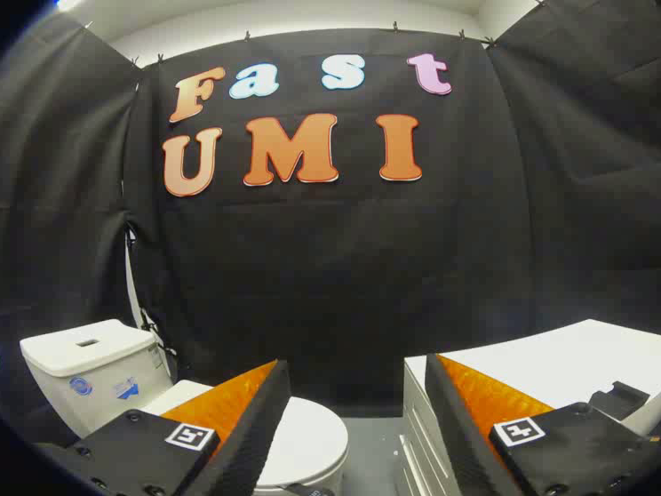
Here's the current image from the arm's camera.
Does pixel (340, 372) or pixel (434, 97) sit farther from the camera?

pixel (340, 372)

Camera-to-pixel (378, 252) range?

1.103 m

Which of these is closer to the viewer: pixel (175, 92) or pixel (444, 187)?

pixel (444, 187)

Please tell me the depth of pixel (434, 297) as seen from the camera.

1.084 m

